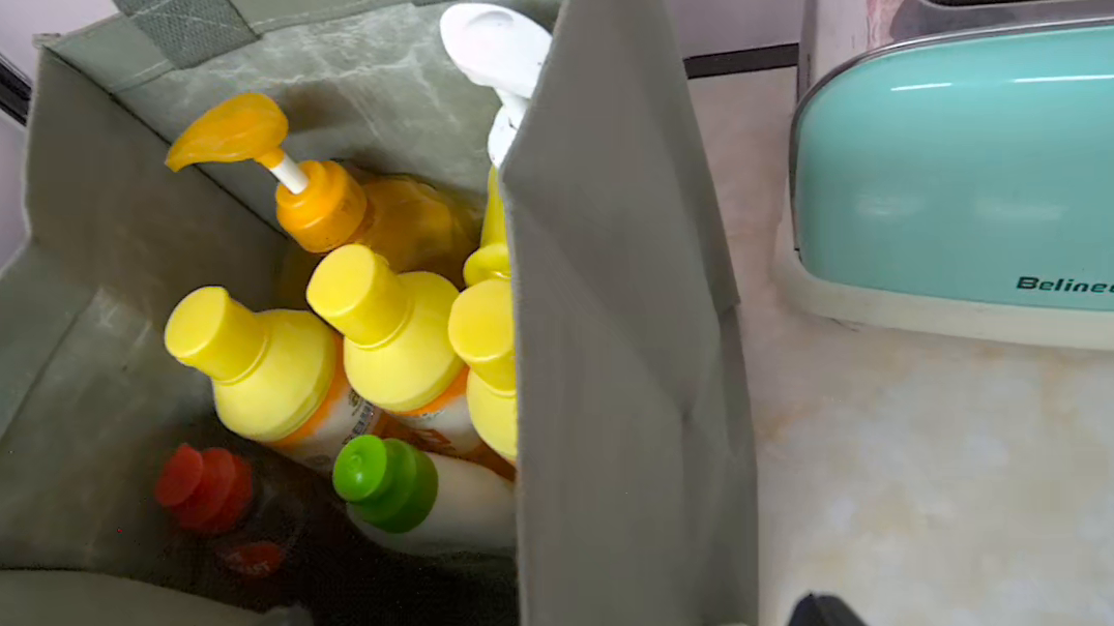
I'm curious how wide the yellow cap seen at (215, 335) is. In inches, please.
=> 1.4in
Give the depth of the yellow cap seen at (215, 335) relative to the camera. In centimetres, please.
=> 26.4cm
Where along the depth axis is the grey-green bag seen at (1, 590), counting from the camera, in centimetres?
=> 22.3cm
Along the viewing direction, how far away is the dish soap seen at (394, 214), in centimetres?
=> 32.7cm
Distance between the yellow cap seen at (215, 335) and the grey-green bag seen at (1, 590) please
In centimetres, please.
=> 9.6cm
